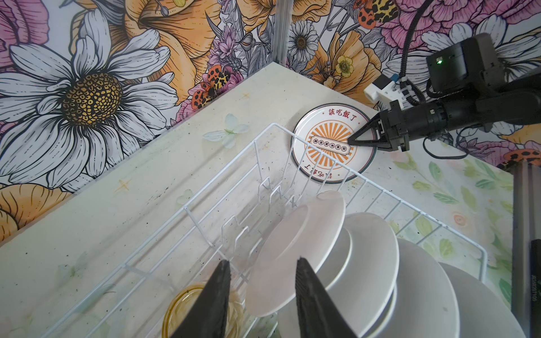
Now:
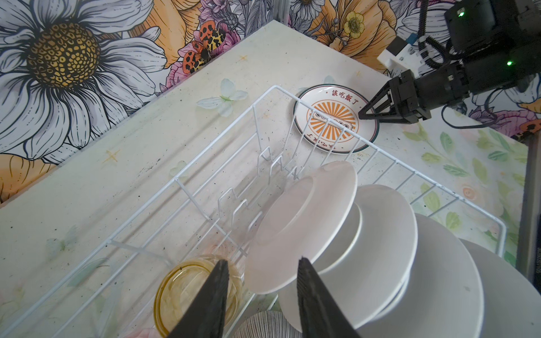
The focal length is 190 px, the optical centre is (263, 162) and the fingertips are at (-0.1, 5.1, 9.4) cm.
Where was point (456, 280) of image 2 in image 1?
[436, 302]
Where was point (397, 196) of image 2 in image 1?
[383, 223]
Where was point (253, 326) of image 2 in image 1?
out of view
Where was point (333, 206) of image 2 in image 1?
[324, 233]
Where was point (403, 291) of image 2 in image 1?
[390, 315]
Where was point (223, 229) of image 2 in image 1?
[225, 255]
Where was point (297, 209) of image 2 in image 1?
[294, 236]
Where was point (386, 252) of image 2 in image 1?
[372, 275]
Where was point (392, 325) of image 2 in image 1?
out of view
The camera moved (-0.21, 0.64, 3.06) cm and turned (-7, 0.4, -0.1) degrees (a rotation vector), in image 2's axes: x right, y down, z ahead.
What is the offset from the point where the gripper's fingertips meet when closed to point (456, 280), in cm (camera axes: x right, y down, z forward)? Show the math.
Match in image 1: (436, 302)
Lens distortion: small
Corrected for the turn = (436, 302) rotated by (7, -0.4, 0.1) degrees = (420, 269)
Parallax in x = 420 - 456 = -36 px
Pixels from centre = 420 - 263 = 157 px
Depth = (focal length * move right - pixels from centre * move ahead) / parallax = (190 * (-0.21) - 157 * 3.06) / (-36) = (-39.9 - 480.42) / (-36) = -520.32 / (-36) = 14.5 cm
Right of the camera ~ 14.7 cm
Down from the camera ~ 8.5 cm
Offset = (right, down, depth) - fingertips = (14.7, 8.5, 14.5) - (-0.1, 5.1, 9.4) = (14.8, 3.4, 5.1) cm
If I closed now, would that point be between the fingertips? no
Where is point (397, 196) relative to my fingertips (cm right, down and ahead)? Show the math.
Match in image 1: (383, 223)
Lens distortion: small
Corrected for the turn = (383, 223) rotated by (7, -0.4, 0.1) degrees = (377, 198)
Parallax in x = 377 - 397 = -20 px
Pixels from centre = 377 - 263 = 114 px
Depth = (focal length * move right - pixels from centre * move ahead) / parallax = (190 * (-0.21) - 114 * 3.06) / (-20) = (-39.9 - 348.84) / (-20) = -388.74 / (-20) = 19.4 cm
Right of the camera ~ 13.7 cm
Down from the camera ~ 3.2 cm
Offset = (right, down, depth) - fingertips = (13.7, 3.2, 19.4) - (-0.1, 5.1, 9.4) = (13.8, -1.9, 10.0) cm
If I closed now, would that point be between the fingertips? no
